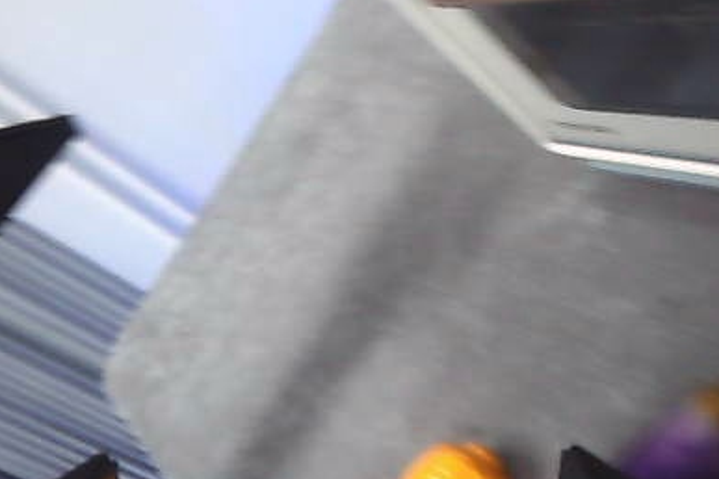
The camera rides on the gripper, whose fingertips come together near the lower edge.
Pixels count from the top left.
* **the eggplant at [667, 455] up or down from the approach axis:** down
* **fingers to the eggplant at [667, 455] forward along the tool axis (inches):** 7.2
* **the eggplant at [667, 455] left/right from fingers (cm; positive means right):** 13.1
